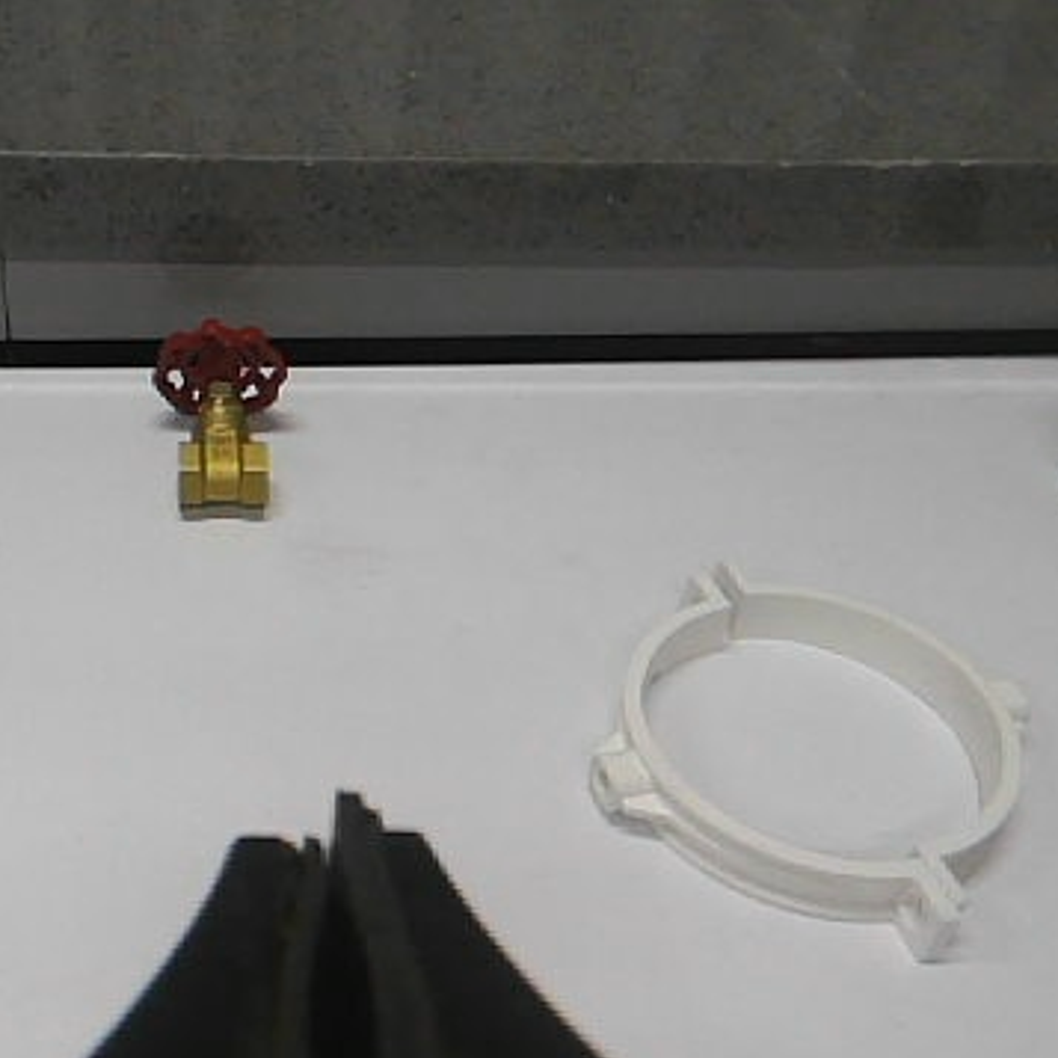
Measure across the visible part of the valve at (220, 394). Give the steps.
Physical size ≈ 7.3 cm
Opposite edges: (220, 324), (220, 511)
Size in the image = 511 − 324 = 187 px
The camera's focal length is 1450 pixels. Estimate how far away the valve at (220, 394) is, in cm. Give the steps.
Distance = focal length × physical size / size in the image = 1450 × 7.3 / 187 = 56.6 cm
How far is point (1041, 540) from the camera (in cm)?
56.0
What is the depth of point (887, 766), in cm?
46.8
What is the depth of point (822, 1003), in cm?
39.9
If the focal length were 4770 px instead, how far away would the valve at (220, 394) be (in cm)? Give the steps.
Distance = focal length × physical size / size in the image = 4770 × 7.3 / 187 = 186.2 cm
